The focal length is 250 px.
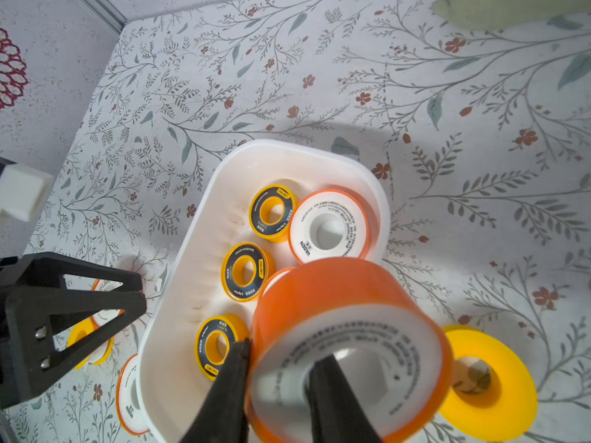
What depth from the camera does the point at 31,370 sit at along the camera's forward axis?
13.8 cm

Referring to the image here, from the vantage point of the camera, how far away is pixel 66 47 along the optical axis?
50.6 centimetres

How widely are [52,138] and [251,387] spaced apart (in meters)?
0.727

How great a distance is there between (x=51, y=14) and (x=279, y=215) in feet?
2.197

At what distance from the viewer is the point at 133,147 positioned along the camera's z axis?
407 mm

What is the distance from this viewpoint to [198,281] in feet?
0.796

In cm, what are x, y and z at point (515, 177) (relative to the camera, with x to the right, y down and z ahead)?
(17.1, -3.3, 20.6)

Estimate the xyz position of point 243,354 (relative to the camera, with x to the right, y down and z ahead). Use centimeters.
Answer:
(-1.8, 4.3, 8.5)

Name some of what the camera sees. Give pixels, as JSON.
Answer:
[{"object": "orange spool", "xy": [346, 299]}]

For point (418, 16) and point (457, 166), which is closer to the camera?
point (457, 166)

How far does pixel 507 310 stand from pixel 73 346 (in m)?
0.307

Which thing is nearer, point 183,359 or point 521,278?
point 521,278

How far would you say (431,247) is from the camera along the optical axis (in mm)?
215

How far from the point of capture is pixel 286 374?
76 mm

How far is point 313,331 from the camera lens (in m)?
0.073

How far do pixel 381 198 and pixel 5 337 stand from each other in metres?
0.243

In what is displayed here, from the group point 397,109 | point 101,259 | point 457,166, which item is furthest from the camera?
point 101,259

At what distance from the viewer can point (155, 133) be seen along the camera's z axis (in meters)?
0.392
